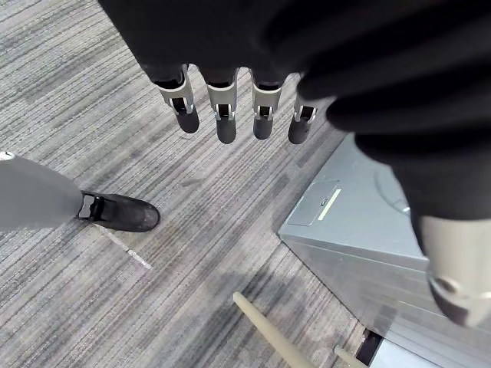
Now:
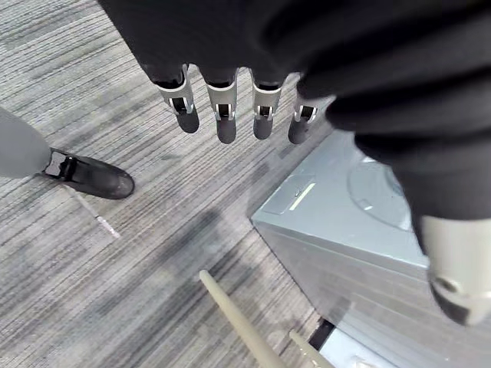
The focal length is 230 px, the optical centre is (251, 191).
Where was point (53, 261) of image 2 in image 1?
[90, 299]
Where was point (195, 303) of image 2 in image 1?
[232, 328]
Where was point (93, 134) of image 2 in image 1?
[116, 171]
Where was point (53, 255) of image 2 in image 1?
[90, 294]
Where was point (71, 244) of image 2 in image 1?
[106, 281]
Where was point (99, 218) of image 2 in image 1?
[130, 252]
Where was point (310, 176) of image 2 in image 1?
[333, 182]
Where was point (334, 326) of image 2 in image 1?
[381, 337]
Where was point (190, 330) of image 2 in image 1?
[231, 356]
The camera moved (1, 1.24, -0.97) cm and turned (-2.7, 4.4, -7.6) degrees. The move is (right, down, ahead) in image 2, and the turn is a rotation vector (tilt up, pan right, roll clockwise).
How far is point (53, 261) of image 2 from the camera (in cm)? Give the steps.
Same point in image 1: (90, 299)
Lens distortion: small
With the camera's turn undone = (90, 299) rotated by (2.7, -4.4, 7.6) degrees = (53, 268)
Disparity in y = 268 − 261 = 7 px, too small to triangulate
Depth by eye ≈ 44.7 cm
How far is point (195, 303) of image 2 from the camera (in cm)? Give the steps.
Same point in image 1: (232, 328)
Lens distortion: small
With the camera's turn undone = (232, 328) rotated by (2.7, -4.4, 7.6) degrees = (198, 311)
Disparity in y = 311 − 303 = 8 px, too small to triangulate
Depth by eye ≈ 57.2 cm
